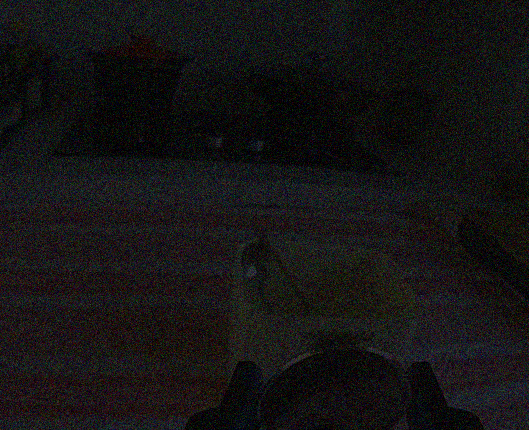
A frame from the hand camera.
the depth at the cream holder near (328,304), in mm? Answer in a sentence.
The depth is 469 mm.
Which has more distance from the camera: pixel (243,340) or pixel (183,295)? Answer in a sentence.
Pixel (183,295) is further away.
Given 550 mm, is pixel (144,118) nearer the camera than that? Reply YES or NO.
NO
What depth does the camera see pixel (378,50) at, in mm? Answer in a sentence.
It's 1334 mm away.
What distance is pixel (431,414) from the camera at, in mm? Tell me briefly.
Maybe 84 mm.
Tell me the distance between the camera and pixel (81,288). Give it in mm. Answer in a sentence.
It's roughly 521 mm from the lens.
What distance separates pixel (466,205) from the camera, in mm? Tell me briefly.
Maybe 887 mm.
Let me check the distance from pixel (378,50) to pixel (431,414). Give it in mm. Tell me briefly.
Straight line: 1416 mm.
